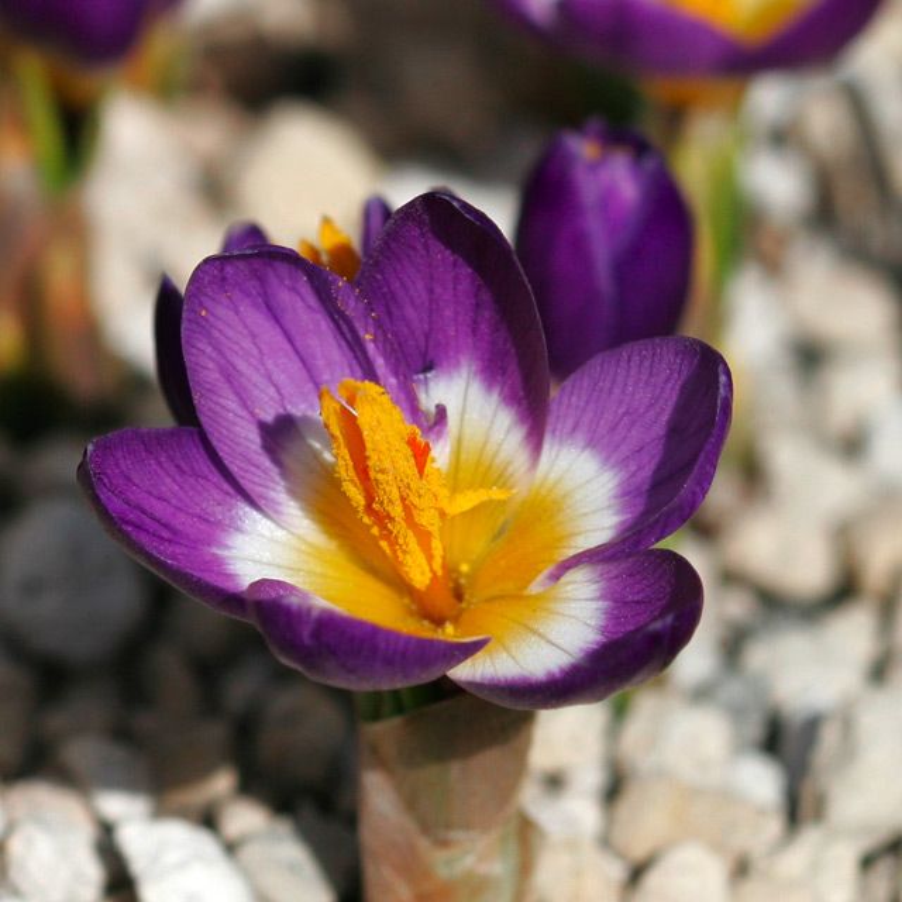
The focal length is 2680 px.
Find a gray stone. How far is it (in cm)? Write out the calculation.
Position in the image: (689, 820)
Endpoints: (610, 813), (785, 828)
Size in pixels = √((785 - 610)² + (828 - 813)²) = 176 px
Physical size ≈ 1.6 cm
Distance = focal length · physical size / size in pixels = 2680 · 1.6 / 176 = 24.4 cm
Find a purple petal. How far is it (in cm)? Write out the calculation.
Position in the image: (267, 364)
Endpoints: (264, 508), (269, 251)
Size in pixels = √((269 - 264)² + (508 - 251)²) = 257 px
Physical size ≈ 2.0 cm
Distance = focal length · physical size / size in pixels = 2680 · 2.0 / 257 = 20.9 cm
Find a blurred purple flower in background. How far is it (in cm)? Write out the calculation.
Position in the image: (603, 244)
Endpoints: (598, 120), (603, 348)
Size in pixels = √((603 - 598)² + (348 - 120)²) = 228 px
Physical size ≈ 2.0 cm
Distance = focal length · physical size / size in pixels = 2680 · 2.0 / 228 = 23.5 cm
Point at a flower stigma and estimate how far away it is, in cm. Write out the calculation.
Position in the image: (399, 492)
Endpoints: (346, 379), (453, 630)
Size in pixels = √((453 - 346)² + (630 - 379)²) = 273 px
Physical size ≈ 2.1 cm
Distance = focal length · physical size / size in pixels = 2680 · 2.1 / 273 = 20.6 cm
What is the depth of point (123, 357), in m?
0.316
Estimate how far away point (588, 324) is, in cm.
22.4
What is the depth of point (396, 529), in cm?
20.6
